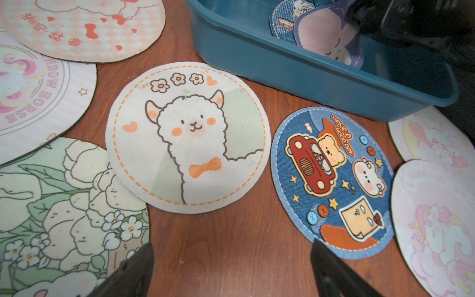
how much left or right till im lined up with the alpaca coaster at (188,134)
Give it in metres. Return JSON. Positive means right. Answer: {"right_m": -0.050}
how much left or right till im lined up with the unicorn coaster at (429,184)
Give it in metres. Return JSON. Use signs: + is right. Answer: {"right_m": 0.280}
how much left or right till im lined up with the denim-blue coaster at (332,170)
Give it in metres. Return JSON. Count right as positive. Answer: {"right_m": 0.124}
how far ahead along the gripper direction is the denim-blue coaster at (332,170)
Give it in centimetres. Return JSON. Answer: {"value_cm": 11.5}
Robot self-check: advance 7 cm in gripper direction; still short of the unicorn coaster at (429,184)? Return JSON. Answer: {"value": true}
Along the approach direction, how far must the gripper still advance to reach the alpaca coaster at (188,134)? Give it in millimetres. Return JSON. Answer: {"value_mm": 110}
